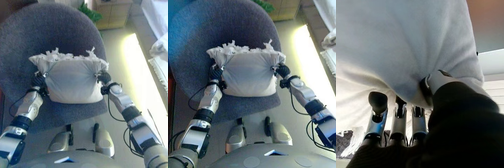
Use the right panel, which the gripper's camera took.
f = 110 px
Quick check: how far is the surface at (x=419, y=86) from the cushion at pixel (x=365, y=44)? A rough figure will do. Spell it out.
Six centimetres.

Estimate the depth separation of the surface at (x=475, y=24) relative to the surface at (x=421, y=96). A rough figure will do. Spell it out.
Fifty-one centimetres.

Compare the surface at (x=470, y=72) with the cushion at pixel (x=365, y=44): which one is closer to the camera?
The cushion at pixel (x=365, y=44).

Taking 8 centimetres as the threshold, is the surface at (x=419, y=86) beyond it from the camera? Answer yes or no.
Yes.

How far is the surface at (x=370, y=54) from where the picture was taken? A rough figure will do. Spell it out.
Nine centimetres.

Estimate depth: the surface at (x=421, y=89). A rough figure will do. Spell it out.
Eleven centimetres.

